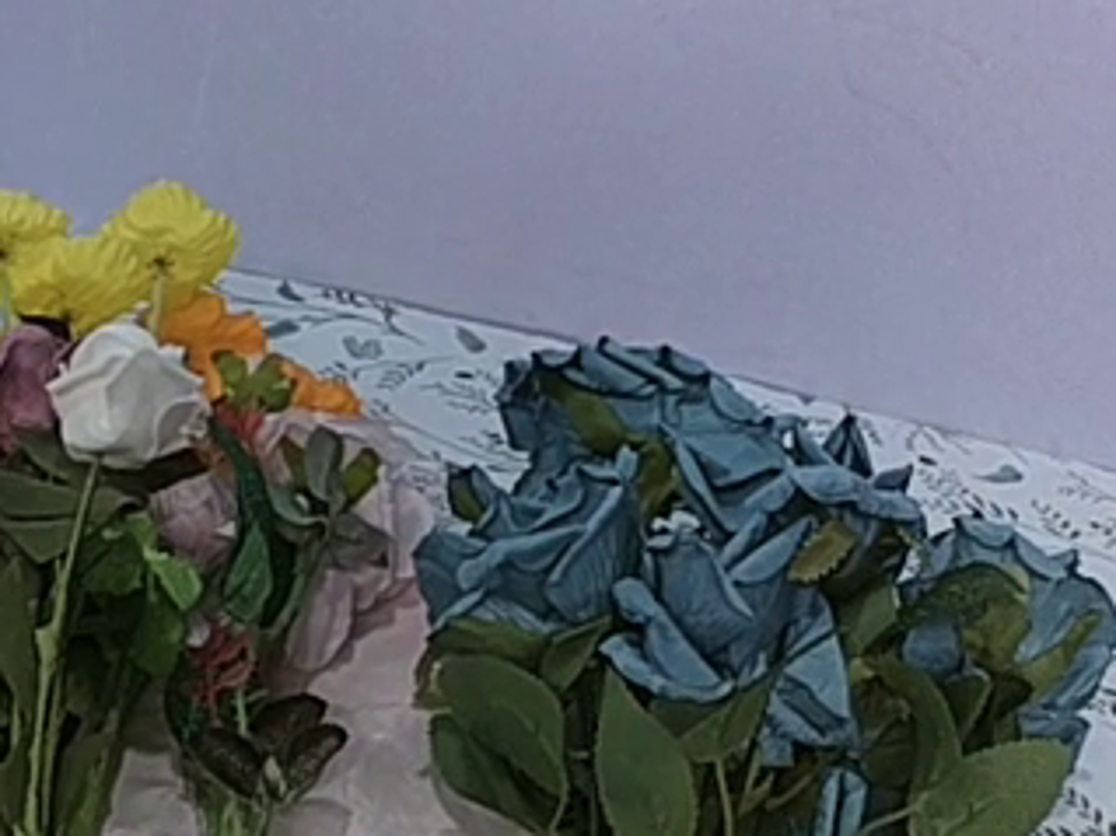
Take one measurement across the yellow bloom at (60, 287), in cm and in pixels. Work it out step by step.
True span ≈ 5.7 cm
Endpoints: (11, 296), (153, 273)
Span in the image = √((153 − 11)² + (296 − 273)²) = 144 px
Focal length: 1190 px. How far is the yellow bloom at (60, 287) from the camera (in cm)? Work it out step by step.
Depth = focal length × true span / span in the image = 1190 × 5.7 / 144 = 47.1 cm
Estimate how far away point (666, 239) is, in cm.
56.5
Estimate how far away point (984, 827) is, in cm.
28.7
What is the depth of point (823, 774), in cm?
31.1
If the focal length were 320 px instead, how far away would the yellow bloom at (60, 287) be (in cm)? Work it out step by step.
Depth = focal length × true span / span in the image = 320 × 5.7 / 144 = 12.7 cm
